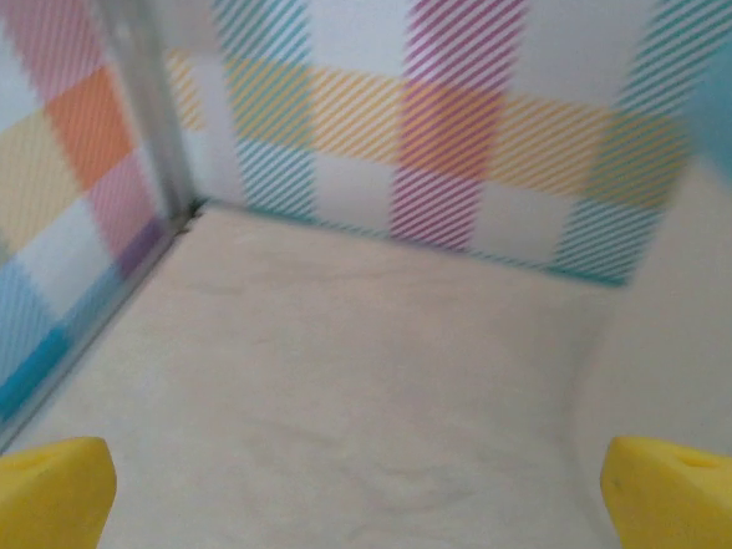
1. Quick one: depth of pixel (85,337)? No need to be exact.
Estimated at 0.47 m.
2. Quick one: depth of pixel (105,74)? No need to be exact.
Estimated at 0.44 m.
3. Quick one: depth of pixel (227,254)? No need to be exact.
Estimated at 0.50 m.
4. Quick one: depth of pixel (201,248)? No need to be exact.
Estimated at 0.51 m.
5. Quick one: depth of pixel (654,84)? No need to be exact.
Estimated at 0.38 m.
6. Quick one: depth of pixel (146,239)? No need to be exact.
Estimated at 0.56 m.
